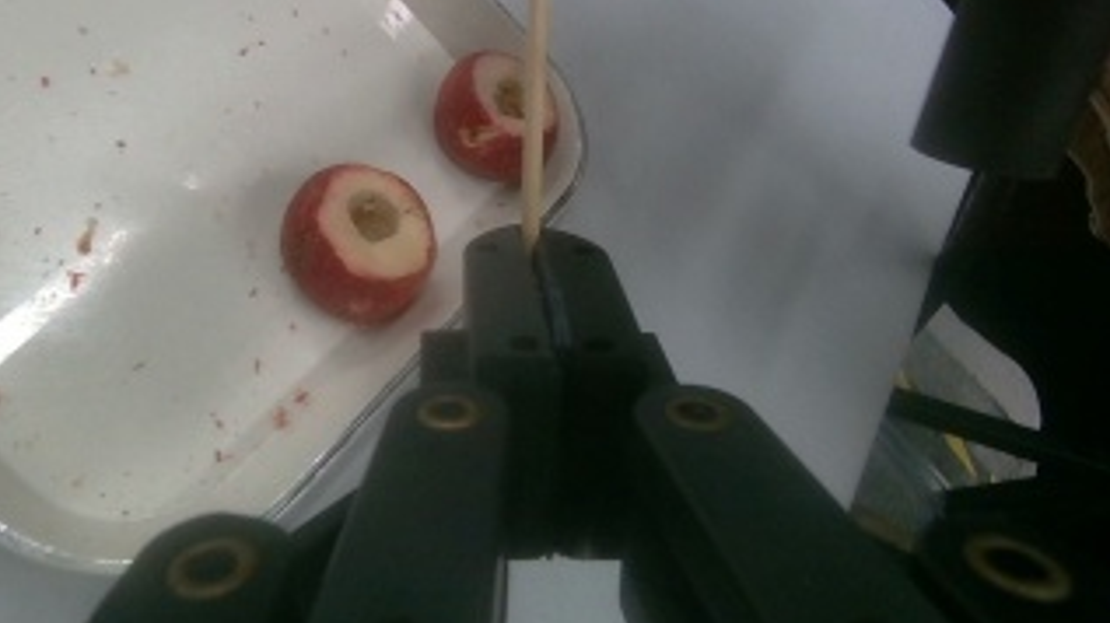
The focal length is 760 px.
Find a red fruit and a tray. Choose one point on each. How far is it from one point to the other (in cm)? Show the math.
Red fruit: at (355, 229), depth: about 14.0 cm
Tray: at (131, 19), depth: about 15.4 cm
Offset across the image: about 6.4 cm
Depth offset = 15.4 - 14.0 = 1.4 cm
Straight-line distance = sqrt(offset across the image^2 + depth offset^2) = sqrt(6.4^2 + 1.4^2) = 6.6 cm
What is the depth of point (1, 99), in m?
0.134
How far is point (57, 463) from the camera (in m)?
0.116
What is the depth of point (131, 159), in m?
0.142
